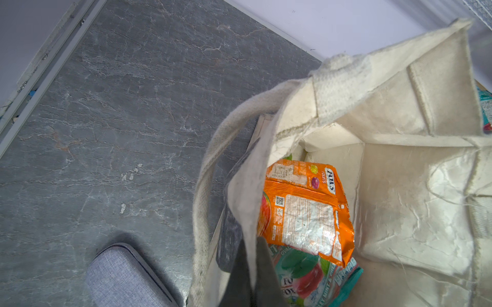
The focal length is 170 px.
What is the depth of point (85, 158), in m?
0.275
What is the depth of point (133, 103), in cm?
31.3
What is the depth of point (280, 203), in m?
0.215
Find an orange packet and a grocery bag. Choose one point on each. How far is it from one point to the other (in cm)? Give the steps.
Orange packet: pixel (305, 215), depth ≈ 20.9 cm
Grocery bag: pixel (395, 105), depth ≈ 14.5 cm
Difference in the image plane ≈ 12.3 cm
Depth difference = 20.9 - 14.5 = 6.4 cm
Distance = √(difference in the image plane² + depth difference²) = √(12.3² + 6.4²) = 13.9 cm
